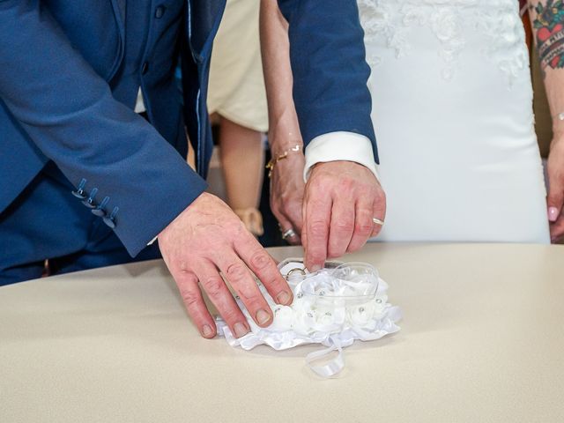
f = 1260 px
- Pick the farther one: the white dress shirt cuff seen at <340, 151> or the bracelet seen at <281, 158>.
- That's the bracelet.
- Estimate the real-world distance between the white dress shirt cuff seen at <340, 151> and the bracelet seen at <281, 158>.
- I'd say 0.317 metres.
